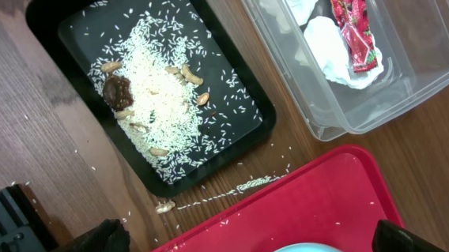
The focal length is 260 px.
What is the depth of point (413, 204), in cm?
41.8
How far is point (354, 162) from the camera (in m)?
0.392
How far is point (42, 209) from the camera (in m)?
0.328
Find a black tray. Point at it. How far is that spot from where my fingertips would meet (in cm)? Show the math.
Where the fingertips would meet: at (248, 233), depth ≈ 9.5 cm
Black tray: at (53, 15), depth ≈ 30.6 cm
Forward = object depth − fingertip depth = 30.6 − 9.5 = 21.1 cm
Right of the fingertips ≈ -23.8 cm
Down from the fingertips ≈ -18.7 cm
Distance = √(forward² + right² + down²) = √(21.1² + (-23.8)² + (-18.7)²) = 36.9 cm
